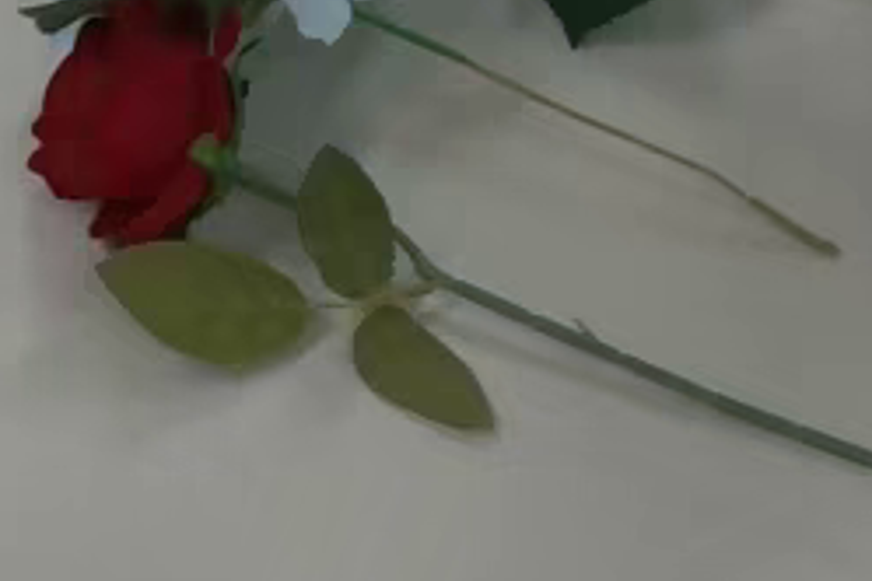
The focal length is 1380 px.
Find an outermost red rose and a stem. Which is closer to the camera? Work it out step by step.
Outermost red rose: pixel (127, 113), depth ≈ 43.6 cm
Stem: pixel (821, 246), depth ≈ 52.2 cm
Compare the depths: 43.6 < 52.2
Answer: outermost red rose
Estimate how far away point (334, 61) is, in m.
0.55
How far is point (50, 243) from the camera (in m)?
0.49
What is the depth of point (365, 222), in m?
0.46
